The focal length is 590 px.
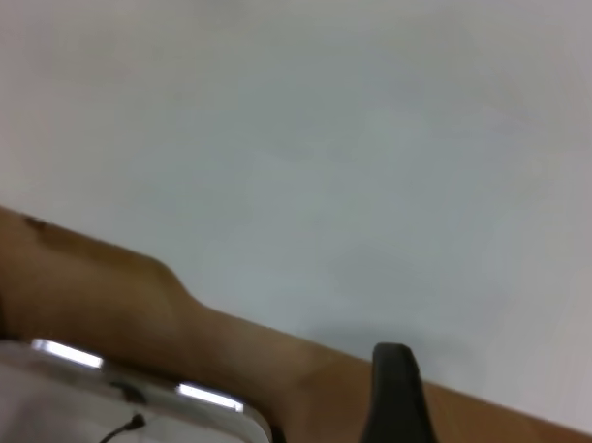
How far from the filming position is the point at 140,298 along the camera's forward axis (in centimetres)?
50.1

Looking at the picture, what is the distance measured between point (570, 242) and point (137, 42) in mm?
422

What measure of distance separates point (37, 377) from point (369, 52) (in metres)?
0.400

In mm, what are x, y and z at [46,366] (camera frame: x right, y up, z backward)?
(-206, -119, -489)

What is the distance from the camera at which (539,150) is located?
20.74 inches

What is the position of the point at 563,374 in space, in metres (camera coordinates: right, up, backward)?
(0.223, -0.128, -0.496)

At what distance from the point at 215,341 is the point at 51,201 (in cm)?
18.7

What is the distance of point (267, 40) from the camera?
53.9 cm

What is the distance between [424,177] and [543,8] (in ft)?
0.640

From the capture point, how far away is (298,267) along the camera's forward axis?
1.663ft

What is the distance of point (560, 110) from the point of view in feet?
1.748

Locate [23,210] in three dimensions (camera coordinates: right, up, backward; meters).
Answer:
(-0.235, 0.010, -0.512)

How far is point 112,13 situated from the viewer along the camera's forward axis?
1.772 feet

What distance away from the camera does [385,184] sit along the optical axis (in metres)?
0.520

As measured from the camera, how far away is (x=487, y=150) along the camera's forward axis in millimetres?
526

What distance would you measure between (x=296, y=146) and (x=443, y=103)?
13.7cm

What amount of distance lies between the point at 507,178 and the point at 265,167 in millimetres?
213

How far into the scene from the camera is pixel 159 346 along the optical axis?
1.626ft
